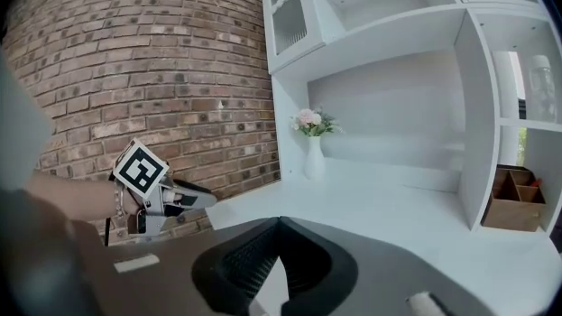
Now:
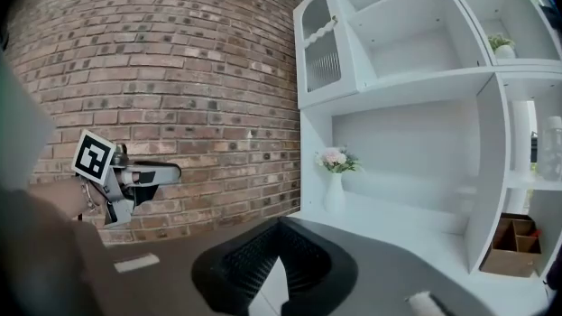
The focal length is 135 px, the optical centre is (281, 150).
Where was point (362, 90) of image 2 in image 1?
[329, 42]
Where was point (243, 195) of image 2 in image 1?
[219, 169]
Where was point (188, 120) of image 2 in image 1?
[156, 95]
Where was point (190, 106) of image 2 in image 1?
[157, 80]
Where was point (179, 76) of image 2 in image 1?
[145, 53]
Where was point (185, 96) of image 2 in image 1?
[152, 72]
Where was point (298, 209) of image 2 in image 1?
[279, 180]
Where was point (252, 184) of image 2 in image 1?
[227, 157]
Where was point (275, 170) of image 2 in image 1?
[252, 141]
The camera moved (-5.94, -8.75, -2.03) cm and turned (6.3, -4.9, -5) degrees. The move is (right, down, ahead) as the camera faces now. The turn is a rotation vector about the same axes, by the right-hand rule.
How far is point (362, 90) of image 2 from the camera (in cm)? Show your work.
Same point in image 1: (329, 42)
Lens distortion: too large to triangulate
Estimated depth ≈ 38.5 cm
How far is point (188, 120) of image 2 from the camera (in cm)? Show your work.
Same point in image 1: (156, 95)
Lens distortion: too large to triangulate
Estimated depth ≈ 47.4 cm
